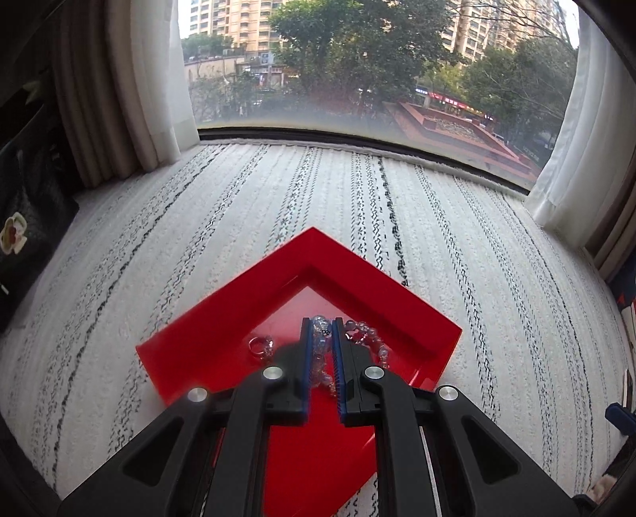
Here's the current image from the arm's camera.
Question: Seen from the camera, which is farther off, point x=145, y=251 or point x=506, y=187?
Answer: I'd go with point x=506, y=187.

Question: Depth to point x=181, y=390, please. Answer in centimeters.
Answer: 17.0 centimetres, roughly.

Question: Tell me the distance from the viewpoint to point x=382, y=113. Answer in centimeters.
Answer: It's about 47.4 centimetres away.

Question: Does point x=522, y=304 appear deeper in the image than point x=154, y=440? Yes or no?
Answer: yes

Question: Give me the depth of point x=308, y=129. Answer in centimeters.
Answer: It's 52.4 centimetres away.

